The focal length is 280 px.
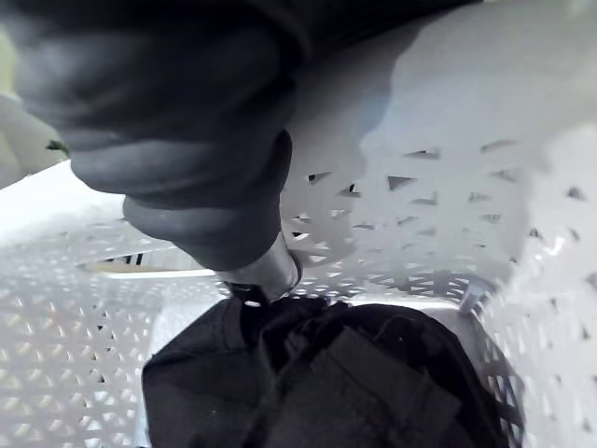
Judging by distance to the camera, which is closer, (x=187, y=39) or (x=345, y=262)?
(x=187, y=39)

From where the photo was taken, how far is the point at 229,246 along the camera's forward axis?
0.070 meters

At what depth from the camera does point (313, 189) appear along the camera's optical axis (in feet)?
0.274

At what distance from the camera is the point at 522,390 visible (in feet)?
0.386

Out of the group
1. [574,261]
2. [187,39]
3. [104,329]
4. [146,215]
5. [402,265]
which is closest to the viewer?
[187,39]

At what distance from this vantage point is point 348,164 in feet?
0.237

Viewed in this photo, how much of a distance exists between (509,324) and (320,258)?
87 mm

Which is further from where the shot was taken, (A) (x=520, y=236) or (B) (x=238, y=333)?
(B) (x=238, y=333)

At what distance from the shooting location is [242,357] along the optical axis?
0.135m

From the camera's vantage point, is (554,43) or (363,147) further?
(363,147)

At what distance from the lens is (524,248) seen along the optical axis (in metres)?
0.097

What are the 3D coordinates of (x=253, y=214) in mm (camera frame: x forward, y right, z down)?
(64, -8, -5)

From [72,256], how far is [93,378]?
0.442 ft

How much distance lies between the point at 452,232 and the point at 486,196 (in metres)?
0.021

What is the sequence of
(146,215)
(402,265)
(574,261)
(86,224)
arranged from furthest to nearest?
1. (402,265)
2. (86,224)
3. (574,261)
4. (146,215)

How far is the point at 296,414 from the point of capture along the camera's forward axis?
0.291 ft

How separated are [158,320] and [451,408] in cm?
24.3

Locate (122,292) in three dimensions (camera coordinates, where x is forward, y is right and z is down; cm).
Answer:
(20.8, -12.3, 4.3)

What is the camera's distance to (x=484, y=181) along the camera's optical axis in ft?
0.239

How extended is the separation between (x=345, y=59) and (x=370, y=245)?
7.4 centimetres

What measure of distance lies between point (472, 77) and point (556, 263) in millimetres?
74

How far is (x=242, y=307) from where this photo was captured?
14.6 centimetres

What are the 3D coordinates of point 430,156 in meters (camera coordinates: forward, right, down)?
(0.067, 0.033, -0.019)
